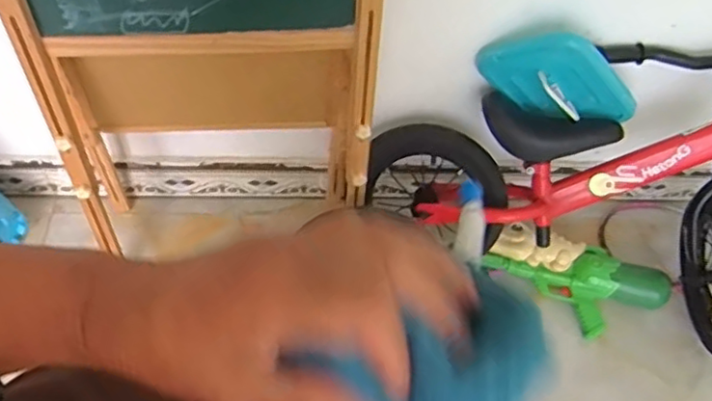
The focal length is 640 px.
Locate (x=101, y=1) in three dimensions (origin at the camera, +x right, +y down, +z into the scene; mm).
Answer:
(-303, -237, 766)

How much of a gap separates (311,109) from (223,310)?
809mm

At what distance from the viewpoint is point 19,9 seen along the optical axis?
74.1 cm

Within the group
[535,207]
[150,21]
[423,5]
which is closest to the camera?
[150,21]

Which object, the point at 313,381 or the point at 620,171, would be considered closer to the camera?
the point at 313,381

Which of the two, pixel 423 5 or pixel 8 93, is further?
pixel 8 93

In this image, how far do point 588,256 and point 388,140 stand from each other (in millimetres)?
433

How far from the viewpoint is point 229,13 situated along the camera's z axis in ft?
2.618

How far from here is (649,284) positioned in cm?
116.5

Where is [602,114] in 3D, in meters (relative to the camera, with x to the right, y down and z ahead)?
(0.398, -0.140, 1.040)

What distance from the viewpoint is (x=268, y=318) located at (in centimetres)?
24.1

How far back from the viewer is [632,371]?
44.71 inches

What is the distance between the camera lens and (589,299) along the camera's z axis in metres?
1.156

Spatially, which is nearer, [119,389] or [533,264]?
[119,389]

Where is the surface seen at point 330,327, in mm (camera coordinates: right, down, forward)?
(-9, 47, 236)

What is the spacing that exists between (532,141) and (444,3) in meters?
0.263

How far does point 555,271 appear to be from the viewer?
1.182 meters

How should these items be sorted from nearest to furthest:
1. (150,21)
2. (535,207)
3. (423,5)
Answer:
(150,21) → (423,5) → (535,207)

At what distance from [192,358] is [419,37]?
855 millimetres

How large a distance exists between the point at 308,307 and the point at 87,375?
1.280ft

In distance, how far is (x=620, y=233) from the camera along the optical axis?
130.5 cm

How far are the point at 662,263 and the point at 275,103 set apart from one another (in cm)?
83.2

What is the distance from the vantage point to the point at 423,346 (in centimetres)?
24.5
